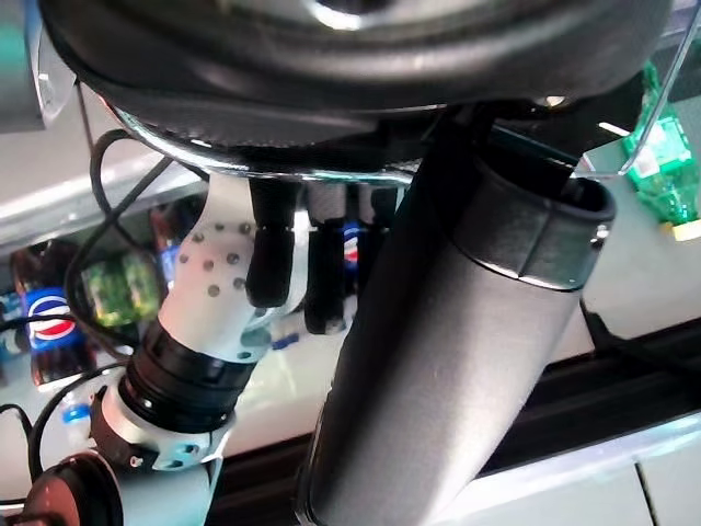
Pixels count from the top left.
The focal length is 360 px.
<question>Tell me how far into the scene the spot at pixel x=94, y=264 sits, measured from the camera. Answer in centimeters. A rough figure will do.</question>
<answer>Approximately 49 centimeters</answer>
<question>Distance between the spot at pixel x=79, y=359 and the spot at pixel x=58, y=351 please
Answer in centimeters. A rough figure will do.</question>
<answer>Approximately 3 centimeters</answer>
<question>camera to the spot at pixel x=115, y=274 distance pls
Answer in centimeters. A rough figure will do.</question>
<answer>Approximately 49 centimeters</answer>
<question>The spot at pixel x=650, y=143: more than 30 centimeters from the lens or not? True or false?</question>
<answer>True</answer>
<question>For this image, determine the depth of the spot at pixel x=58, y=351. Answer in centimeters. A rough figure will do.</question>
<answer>Approximately 44 centimeters</answer>
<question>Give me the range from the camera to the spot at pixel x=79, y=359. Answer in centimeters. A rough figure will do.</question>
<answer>Approximately 45 centimeters</answer>
